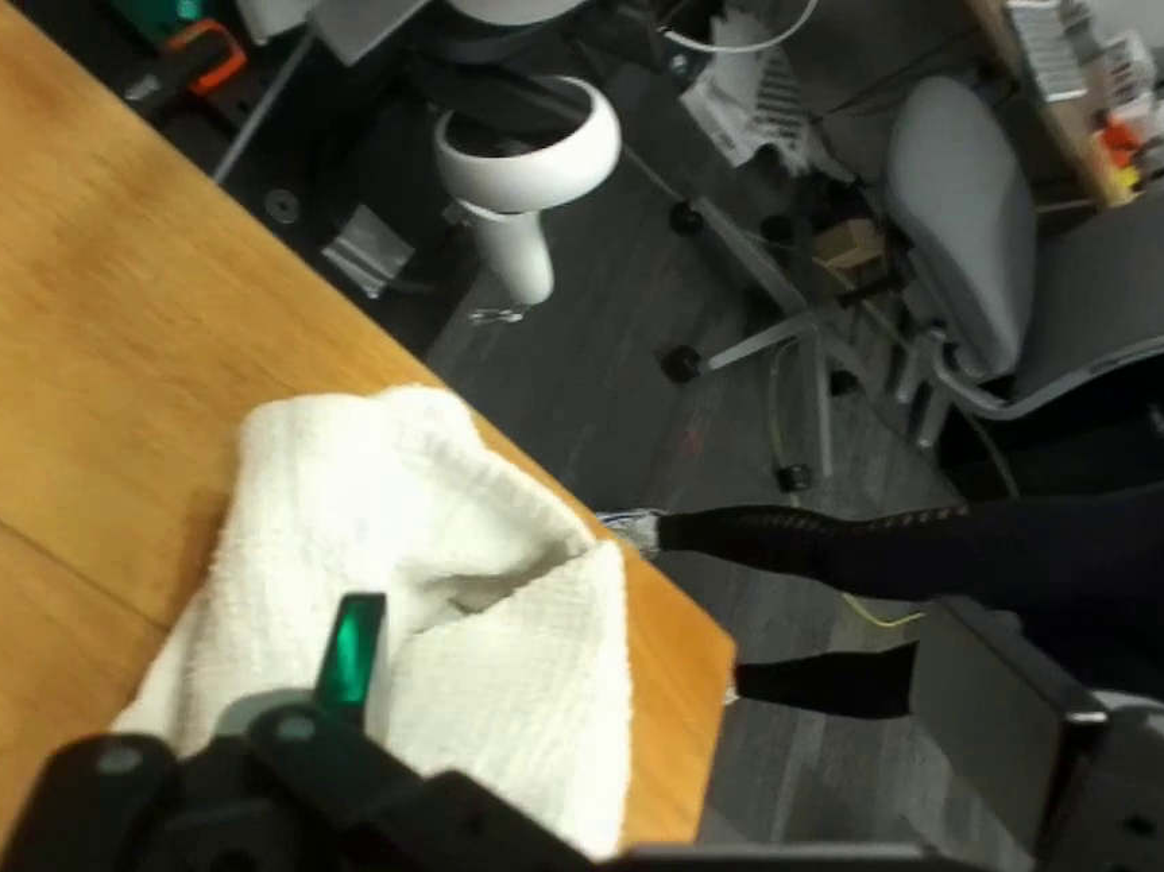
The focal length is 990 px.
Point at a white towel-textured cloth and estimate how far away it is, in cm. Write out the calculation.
Location: (386, 507)
Edges: (218, 550), (625, 649)
Size in pixels = √((625 − 218)² + (649 − 550)²) = 419 px
True size ≈ 11.9 cm
Depth = focal length × true size ÷ size in pixels = 990 × 11.9 ÷ 419 = 28.1 cm
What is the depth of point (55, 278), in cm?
30.0
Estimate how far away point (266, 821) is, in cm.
11.1
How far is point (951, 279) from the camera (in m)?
1.502
